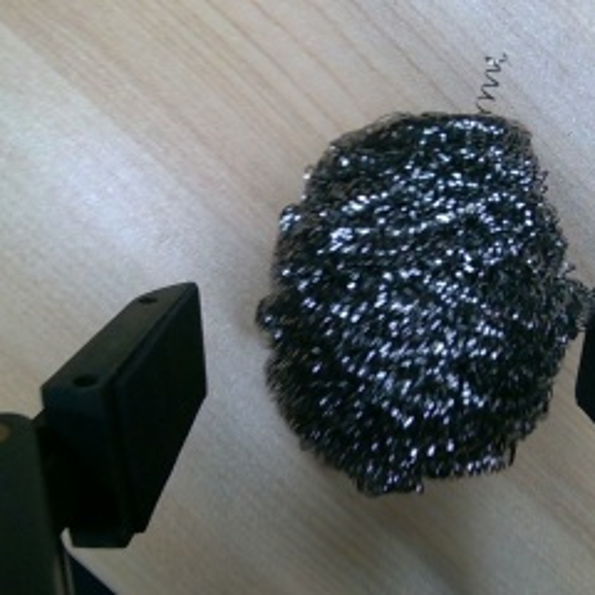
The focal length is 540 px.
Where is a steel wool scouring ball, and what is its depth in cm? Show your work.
Pixel: (425, 311)
Edge pixels: (350, 134), (482, 471)
Apparent span = √((482 - 350)² + (471 - 134)²) = 362 px
Physical span ≈ 5.9 cm
Depth = focal length × physical span / apparent span = 540 × 5.9 / 362 = 8.8 cm
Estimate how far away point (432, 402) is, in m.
0.082
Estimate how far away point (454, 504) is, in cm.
12.9
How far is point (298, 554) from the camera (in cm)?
13.4
